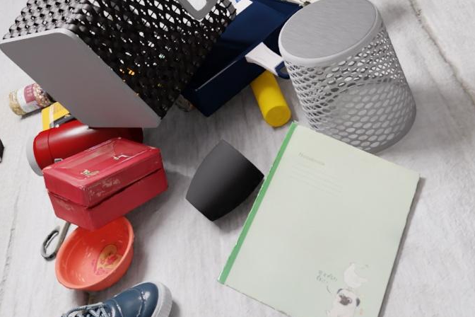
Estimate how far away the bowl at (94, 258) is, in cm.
96.0
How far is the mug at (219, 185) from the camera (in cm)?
96.0
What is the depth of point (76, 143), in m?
1.134
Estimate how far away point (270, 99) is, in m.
1.065
